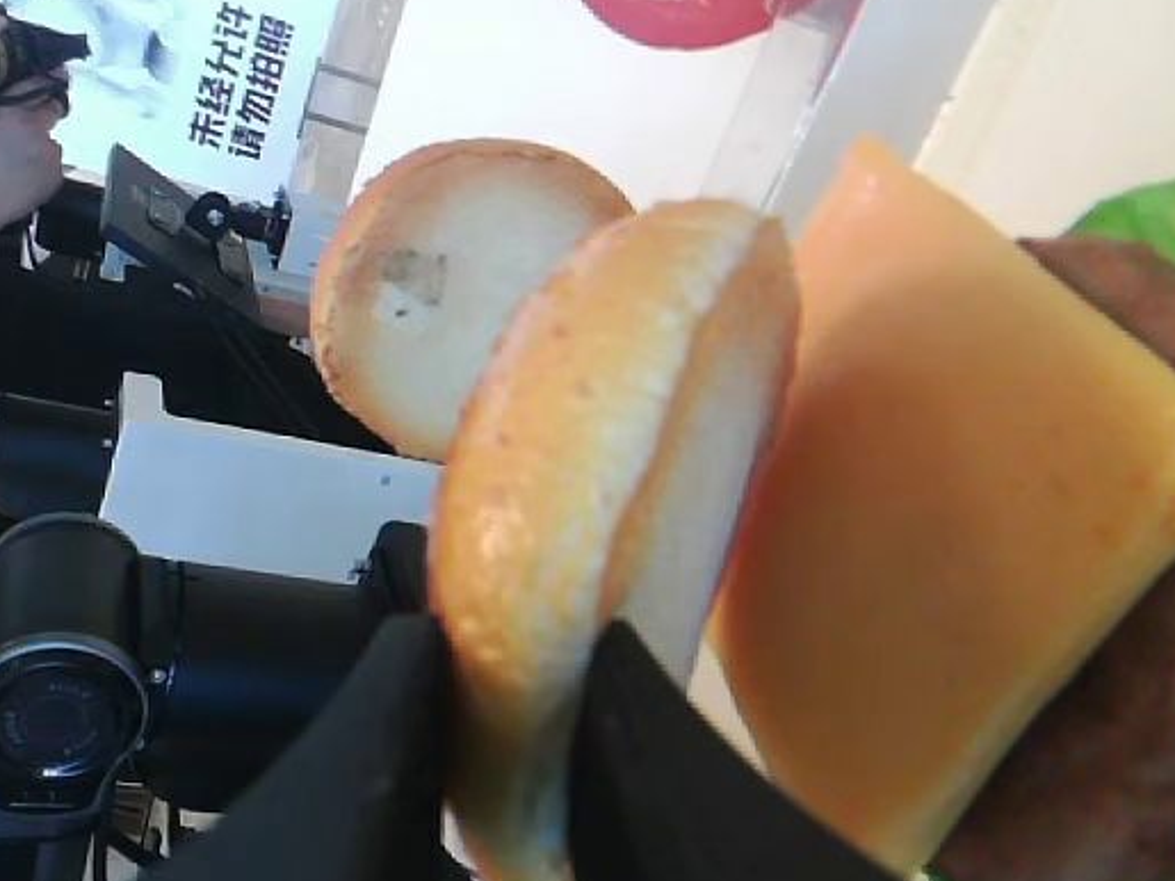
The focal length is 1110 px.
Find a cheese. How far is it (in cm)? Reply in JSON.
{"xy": [991, 471], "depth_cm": 14.0}
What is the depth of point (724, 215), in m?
0.124
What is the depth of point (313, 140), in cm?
307.5
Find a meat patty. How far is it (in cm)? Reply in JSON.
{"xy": [1103, 815], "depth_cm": 12.6}
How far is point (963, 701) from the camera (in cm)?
13.8
